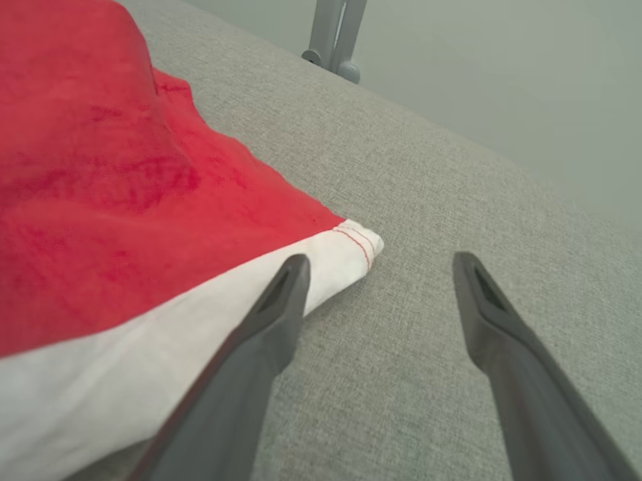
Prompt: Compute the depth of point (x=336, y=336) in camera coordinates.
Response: 0.144 metres

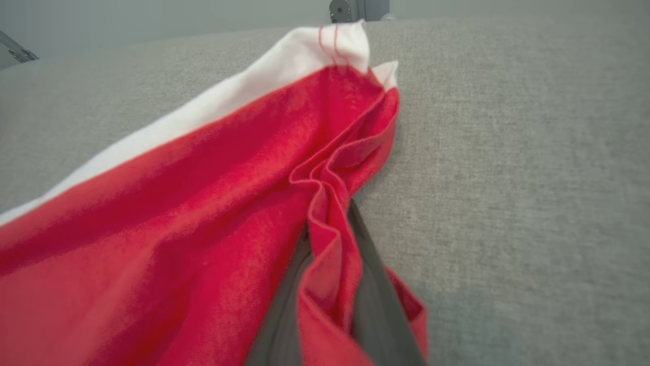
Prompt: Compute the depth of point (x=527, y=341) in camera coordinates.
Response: 0.067 metres

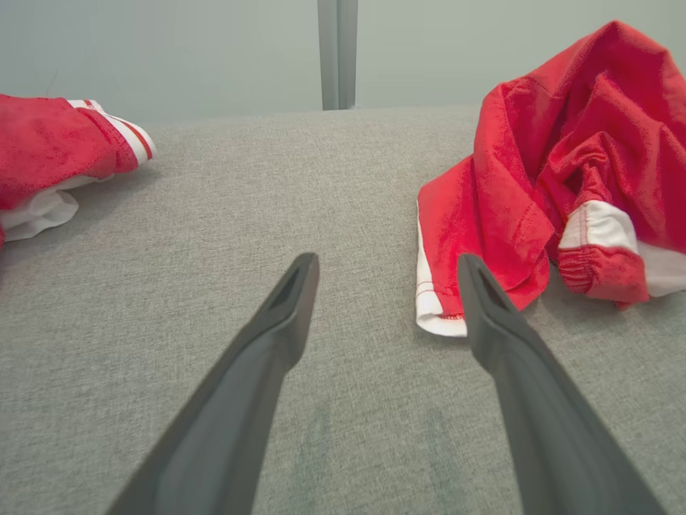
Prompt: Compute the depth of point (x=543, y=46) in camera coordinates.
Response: 0.690 metres

